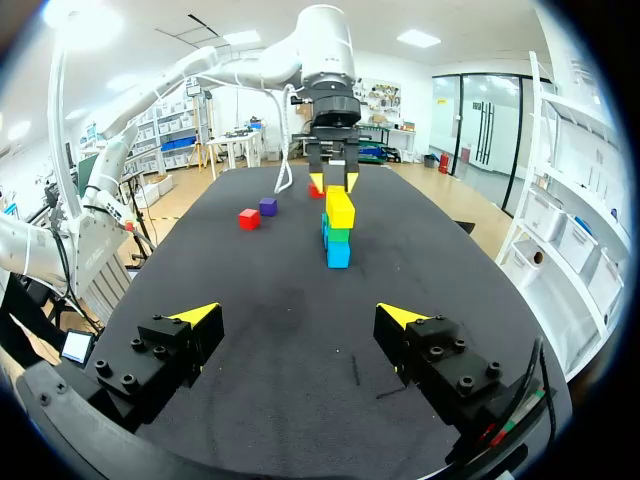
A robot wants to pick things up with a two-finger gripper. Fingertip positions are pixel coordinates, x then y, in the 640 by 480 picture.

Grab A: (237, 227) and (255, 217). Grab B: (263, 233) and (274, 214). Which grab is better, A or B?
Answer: A

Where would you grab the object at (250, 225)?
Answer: [[232, 223], [266, 224]]

